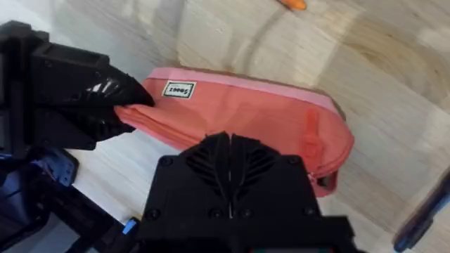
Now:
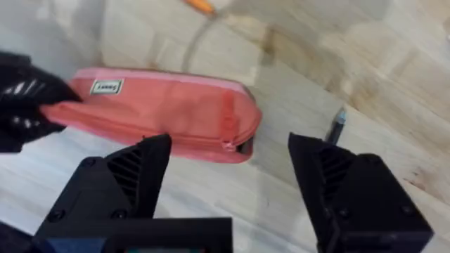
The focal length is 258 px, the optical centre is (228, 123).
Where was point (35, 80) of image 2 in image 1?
[111, 81]
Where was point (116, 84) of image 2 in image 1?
[188, 88]
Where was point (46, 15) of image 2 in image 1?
[129, 12]
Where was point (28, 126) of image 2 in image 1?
[102, 125]
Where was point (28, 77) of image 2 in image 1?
[104, 79]
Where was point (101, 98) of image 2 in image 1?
[172, 101]
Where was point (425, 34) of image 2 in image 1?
out of view
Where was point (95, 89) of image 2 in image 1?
[167, 91]
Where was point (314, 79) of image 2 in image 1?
[436, 100]
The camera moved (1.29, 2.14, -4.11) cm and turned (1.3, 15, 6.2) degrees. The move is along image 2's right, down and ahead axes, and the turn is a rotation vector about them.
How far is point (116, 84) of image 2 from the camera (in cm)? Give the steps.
In image 1: (188, 88)
Lens distortion: small
With the camera's turn undone = (188, 88) rotated by (-1.3, -15, -6.2) degrees = (111, 100)
Parallax in y = 100 - 84 = 16 px
Pixels from centre = 100 - 123 = -23 px
Depth = (focal length · move down - pixels from centre · move ahead) / parallax = (258 · 2.14 - (-23) · (-4.11)) / 16 = (552.12 - 94.53) / 16 = 457.59 / 16 = 28.6 cm
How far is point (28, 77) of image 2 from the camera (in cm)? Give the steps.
In image 1: (104, 79)
Lens distortion: small
With the camera's turn undone = (104, 79) rotated by (-1.3, -15, -6.2) degrees = (2, 98)
Parallax in x = 2 - 28 = -26 px
Pixels from centre = 2 - 228 = -226 px
Depth = (focal length · move right - pixels from centre · move ahead) / parallax = (258 · 1.29 - (-226) · (-4.11)) / (-26) = (332.82 - 928.86) / (-26) = -596.04 / (-26) = 22.9 cm
